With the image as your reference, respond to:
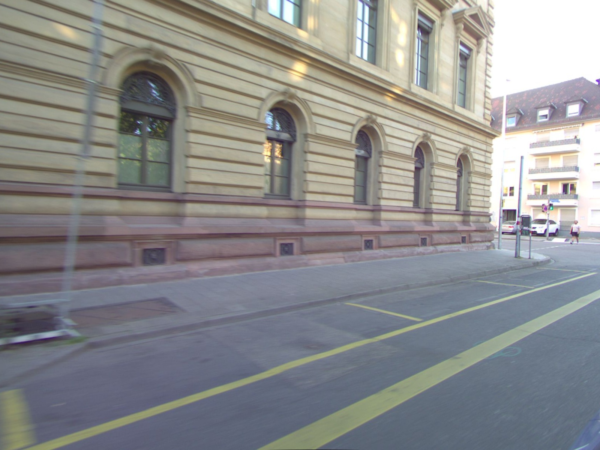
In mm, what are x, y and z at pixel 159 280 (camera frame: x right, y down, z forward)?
(-2790, 1061, 7578)

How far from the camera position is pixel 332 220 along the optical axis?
10987 mm

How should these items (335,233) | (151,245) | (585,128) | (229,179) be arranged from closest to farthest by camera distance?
(151,245) < (229,179) < (335,233) < (585,128)

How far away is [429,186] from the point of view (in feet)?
49.4

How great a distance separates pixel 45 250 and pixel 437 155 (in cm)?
1335

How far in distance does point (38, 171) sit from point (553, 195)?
43.1 m

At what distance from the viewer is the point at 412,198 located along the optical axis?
45.3 feet

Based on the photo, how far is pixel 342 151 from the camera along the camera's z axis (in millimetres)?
11240

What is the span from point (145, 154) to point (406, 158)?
9.05 meters

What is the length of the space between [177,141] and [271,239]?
123 inches

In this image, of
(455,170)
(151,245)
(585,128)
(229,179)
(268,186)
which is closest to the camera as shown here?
(151,245)

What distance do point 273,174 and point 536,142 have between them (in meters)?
38.7

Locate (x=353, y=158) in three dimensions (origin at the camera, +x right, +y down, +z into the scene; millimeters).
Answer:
(1671, -1995, 11590)

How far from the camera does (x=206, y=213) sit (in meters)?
8.41

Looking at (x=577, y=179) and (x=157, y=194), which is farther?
(x=577, y=179)

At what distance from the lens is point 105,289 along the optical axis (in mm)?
6719

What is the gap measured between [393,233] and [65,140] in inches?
387

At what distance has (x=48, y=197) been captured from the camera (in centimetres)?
646

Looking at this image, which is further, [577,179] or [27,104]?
[577,179]

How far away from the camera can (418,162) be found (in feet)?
48.5

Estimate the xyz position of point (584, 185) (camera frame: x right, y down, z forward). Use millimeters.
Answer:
(28188, -3758, 35725)

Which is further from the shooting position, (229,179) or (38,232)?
(229,179)

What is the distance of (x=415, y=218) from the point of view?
14652mm
